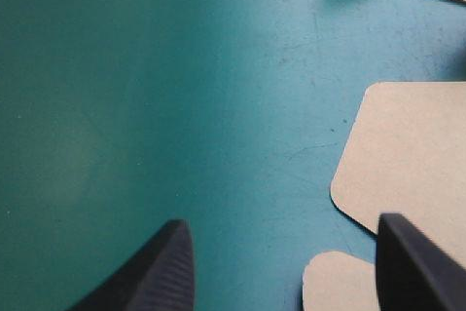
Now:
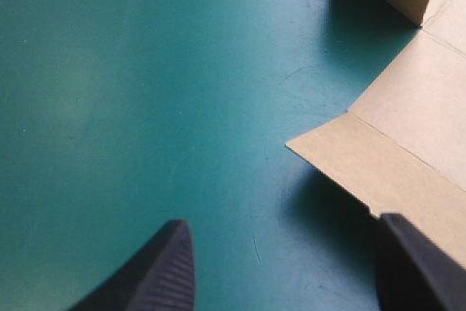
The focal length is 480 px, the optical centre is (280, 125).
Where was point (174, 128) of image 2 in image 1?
[170, 211]
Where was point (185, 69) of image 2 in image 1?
[184, 148]
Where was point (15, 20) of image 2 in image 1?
[11, 96]
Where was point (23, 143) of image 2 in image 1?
[6, 227]
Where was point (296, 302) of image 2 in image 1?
out of view
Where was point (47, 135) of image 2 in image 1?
[32, 218]
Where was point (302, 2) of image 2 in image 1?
[306, 80]
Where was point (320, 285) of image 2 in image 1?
out of view
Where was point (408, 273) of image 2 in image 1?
on the gripper
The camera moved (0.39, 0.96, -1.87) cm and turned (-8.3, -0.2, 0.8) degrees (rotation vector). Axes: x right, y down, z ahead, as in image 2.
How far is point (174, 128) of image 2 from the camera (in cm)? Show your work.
Same point in image 1: (170, 211)
Lens distortion: small
With the camera's turn undone = (170, 211) rotated by (8.3, 0.2, -0.8) degrees = (174, 142)
Parallax in y = 142 - 128 = 14 px
Pixels from centre = 142 - 125 = 17 px
Depth = (focal length × move down - pixels from centre × move ahead) / parallax = (480 × 0.96 - 17 × (-1.87)) / 14 = (460.8 - (-31.79)) / 14 = 492.59 / 14 = 35.2 cm
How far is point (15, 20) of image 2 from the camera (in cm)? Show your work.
Same point in image 1: (11, 96)
Lens distortion: small
With the camera's turn undone = (11, 96) rotated by (8.3, 0.2, -0.8) degrees = (7, 29)
Parallax in y = 29 - 20 = 9 px, too small to triangulate
Depth by eye ≈ 39.4 cm
